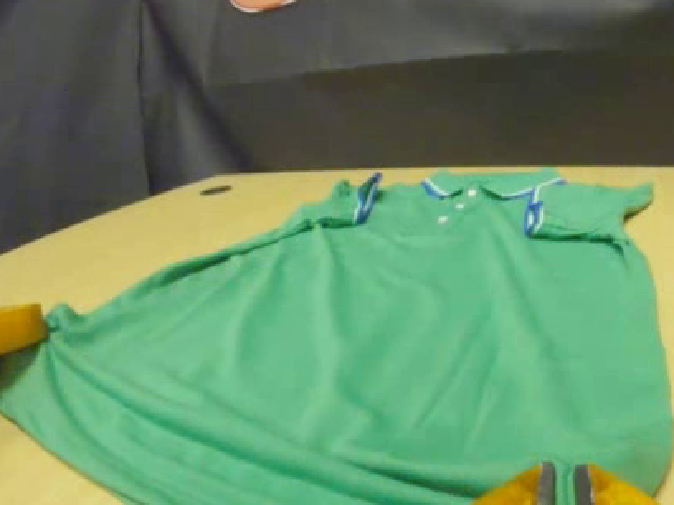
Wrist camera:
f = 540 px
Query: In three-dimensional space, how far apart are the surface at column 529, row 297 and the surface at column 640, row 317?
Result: 7.1 cm.
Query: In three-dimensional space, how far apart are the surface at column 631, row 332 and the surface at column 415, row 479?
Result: 14.9 cm.
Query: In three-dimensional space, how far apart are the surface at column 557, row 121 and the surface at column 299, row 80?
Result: 44.1 cm.
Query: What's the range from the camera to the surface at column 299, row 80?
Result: 85.9 cm.
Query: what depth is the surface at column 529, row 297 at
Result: 30.5 cm.
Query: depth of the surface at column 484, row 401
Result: 22.3 cm.
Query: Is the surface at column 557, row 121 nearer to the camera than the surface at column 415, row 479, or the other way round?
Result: The surface at column 415, row 479.
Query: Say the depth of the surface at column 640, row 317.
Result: 25.2 cm.
